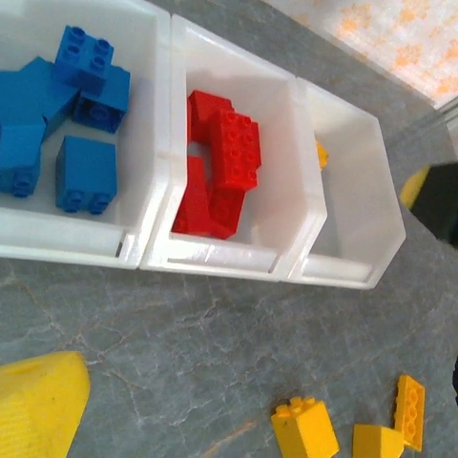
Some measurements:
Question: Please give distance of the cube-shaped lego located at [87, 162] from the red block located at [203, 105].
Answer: 4.7 inches.

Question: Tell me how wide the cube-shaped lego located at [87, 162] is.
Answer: 1.5 inches.

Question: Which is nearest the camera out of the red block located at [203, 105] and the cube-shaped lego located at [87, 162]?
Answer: The cube-shaped lego.

